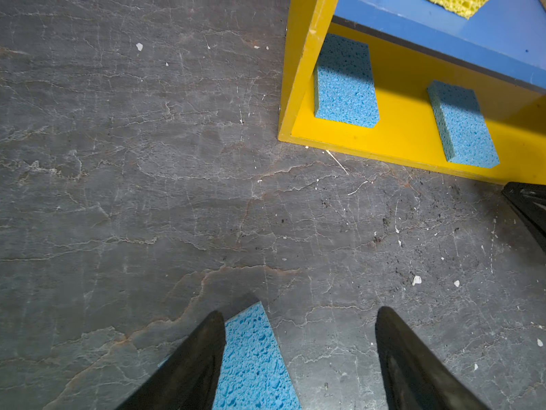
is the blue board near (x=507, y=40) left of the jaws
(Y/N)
N
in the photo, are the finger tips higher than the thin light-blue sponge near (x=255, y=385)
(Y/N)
Y
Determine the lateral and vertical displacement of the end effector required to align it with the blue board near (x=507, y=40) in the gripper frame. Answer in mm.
152mm right, then 108mm up
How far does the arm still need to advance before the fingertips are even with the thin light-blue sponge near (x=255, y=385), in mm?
27mm
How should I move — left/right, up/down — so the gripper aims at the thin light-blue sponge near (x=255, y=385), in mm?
33mm left, then 99mm down
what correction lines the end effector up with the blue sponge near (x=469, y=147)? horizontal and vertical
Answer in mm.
218mm right, then 7mm up
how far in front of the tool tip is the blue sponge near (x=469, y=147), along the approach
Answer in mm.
229mm
